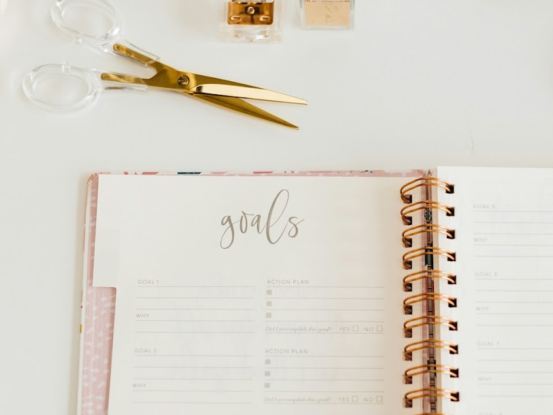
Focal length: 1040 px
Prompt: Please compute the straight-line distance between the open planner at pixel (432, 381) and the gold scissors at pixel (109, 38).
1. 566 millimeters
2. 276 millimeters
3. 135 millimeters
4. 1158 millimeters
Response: 2.

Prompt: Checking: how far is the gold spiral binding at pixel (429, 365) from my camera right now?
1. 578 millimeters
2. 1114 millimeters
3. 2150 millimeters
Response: 1.

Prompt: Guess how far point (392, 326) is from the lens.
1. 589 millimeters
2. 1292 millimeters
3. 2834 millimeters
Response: 1.

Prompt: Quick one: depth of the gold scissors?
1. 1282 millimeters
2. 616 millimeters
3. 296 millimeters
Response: 2.

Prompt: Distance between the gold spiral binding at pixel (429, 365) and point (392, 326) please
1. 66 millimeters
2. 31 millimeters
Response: 2.

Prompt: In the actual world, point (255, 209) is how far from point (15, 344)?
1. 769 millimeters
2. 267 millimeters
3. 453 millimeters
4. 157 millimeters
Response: 4.

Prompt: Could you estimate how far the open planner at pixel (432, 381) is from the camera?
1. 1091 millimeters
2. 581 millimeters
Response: 2.

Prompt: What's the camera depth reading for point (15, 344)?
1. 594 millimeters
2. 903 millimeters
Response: 1.

